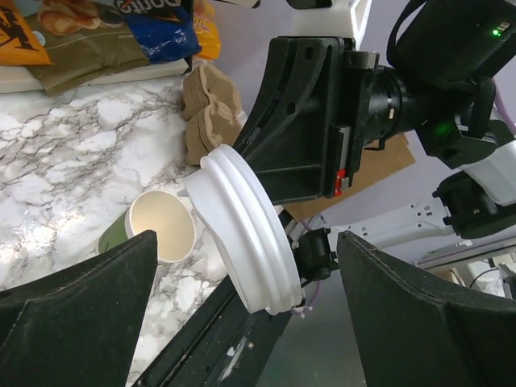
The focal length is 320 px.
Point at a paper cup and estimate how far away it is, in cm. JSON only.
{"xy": [156, 210], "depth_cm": 38.2}
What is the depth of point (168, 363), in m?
0.42
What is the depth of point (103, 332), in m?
0.10
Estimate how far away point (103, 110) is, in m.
0.49
